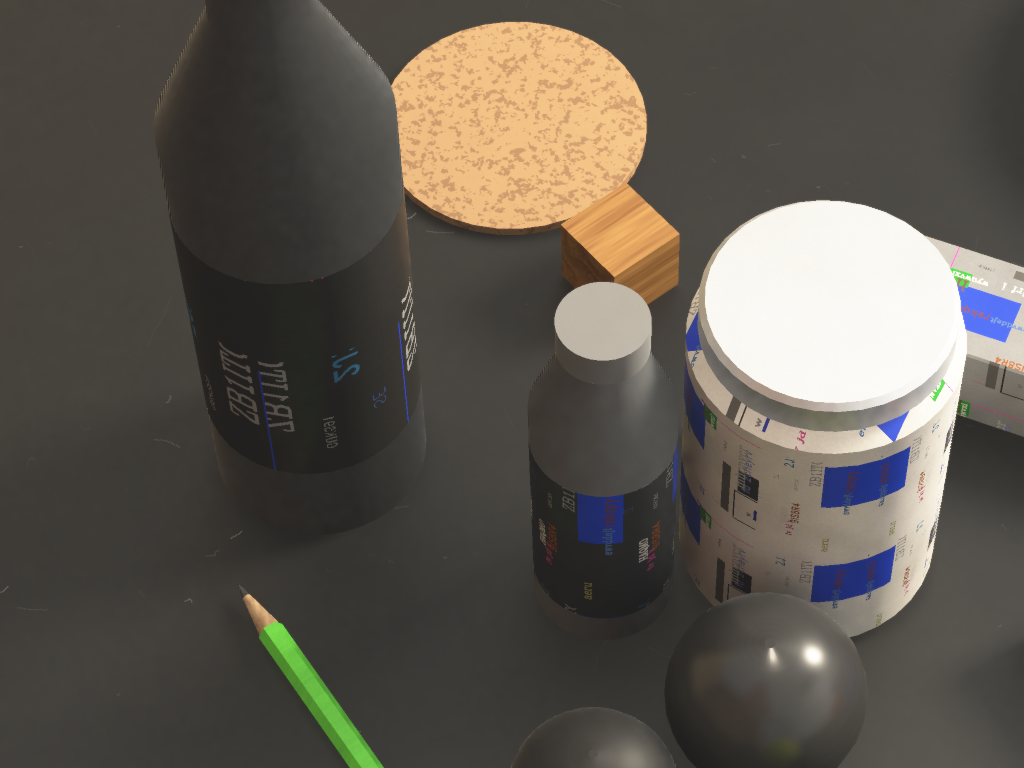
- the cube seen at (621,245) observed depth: 1105 mm.
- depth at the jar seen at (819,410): 928 mm.
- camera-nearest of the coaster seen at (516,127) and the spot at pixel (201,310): The spot at pixel (201,310).
